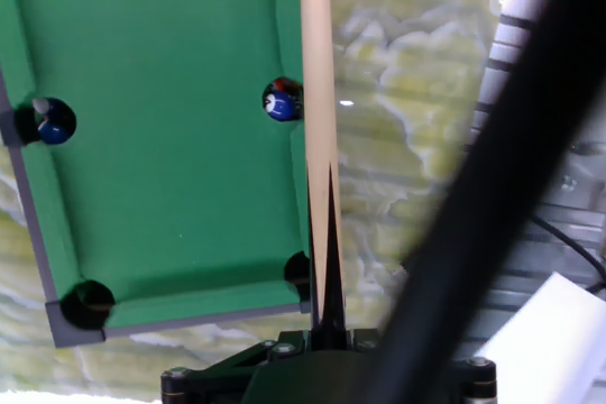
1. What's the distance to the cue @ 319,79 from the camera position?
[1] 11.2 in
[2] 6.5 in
2
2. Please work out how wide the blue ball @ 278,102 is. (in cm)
2.4 cm
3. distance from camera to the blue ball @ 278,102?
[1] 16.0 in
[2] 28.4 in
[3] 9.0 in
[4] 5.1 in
1
